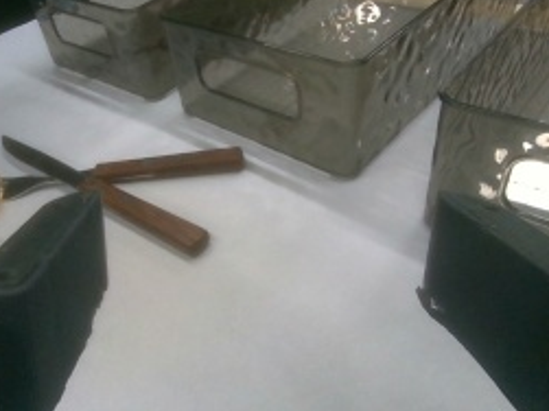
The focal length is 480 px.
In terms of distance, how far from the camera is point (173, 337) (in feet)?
0.714

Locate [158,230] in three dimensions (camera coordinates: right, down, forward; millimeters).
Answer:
(-64, 14, 257)

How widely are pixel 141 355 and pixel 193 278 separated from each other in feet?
0.153

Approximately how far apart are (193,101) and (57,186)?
0.370 feet

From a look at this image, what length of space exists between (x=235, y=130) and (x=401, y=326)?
0.174 m

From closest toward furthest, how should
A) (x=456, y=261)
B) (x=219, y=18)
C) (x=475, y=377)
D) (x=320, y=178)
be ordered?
(x=456, y=261) → (x=475, y=377) → (x=320, y=178) → (x=219, y=18)

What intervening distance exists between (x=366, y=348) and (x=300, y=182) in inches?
4.46

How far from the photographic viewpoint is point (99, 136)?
0.344m

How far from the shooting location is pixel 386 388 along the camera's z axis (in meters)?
0.197

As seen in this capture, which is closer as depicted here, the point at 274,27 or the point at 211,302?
the point at 211,302

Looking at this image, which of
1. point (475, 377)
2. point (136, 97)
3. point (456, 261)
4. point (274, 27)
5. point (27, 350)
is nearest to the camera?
point (27, 350)

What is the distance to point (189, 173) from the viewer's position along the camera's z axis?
300mm

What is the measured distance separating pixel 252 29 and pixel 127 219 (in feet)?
0.672

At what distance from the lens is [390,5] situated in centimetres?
47.3

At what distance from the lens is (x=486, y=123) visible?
20.0cm

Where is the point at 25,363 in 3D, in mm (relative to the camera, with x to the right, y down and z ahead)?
(-35, 22, 64)

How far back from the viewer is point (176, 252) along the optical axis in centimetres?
25.6

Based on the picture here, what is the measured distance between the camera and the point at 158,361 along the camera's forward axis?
0.210 meters

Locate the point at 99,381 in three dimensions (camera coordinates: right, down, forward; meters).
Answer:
(-0.077, 0.077, 0.204)

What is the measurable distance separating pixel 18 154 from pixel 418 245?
0.895ft

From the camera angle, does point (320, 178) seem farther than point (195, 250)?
Yes

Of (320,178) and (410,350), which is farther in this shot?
(320,178)

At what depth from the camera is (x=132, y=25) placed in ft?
1.079
